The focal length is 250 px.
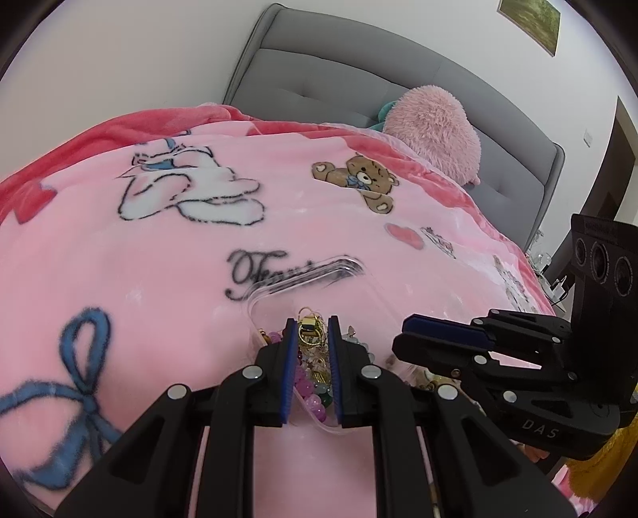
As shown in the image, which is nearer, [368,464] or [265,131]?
[368,464]

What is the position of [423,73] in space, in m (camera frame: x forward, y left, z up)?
(0.666, -0.423, 0.766)

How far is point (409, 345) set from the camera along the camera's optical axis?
0.122 m

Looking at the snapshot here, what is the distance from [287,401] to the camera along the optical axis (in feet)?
0.237

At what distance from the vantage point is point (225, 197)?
276mm

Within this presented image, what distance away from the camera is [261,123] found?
1.860 ft

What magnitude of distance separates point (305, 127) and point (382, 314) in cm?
56.4

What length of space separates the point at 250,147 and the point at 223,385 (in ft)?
1.538

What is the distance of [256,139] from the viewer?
1.537ft

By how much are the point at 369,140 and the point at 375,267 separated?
1.476 ft

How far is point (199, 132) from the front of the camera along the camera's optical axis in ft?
1.479

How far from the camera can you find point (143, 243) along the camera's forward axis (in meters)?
0.190

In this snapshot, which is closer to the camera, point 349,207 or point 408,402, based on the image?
point 408,402

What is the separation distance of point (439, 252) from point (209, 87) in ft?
3.159

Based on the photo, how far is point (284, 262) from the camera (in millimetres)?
250

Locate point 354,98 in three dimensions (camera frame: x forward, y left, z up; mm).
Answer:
(747, -145, 631)

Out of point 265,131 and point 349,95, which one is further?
point 349,95

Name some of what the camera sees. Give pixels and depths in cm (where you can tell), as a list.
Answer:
- clear plastic tray (339, 267)
- fluffy pink cushion (435, 132): 63.5 cm
- grey headboard (339, 72): 71.9 cm
- small gold charm (309, 327): 13.7 cm
- blanket (160, 279): 17.6 cm
